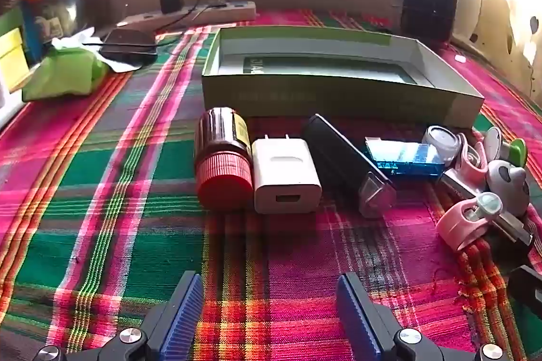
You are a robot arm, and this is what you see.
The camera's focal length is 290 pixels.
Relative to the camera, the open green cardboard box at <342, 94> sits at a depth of 197 mm.
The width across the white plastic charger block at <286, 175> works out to 31 mm.
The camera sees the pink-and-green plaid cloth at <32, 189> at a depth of 163 mm.
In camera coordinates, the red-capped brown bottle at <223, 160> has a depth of 136 mm.
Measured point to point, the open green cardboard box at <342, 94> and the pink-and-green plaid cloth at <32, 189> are 238 mm apart.
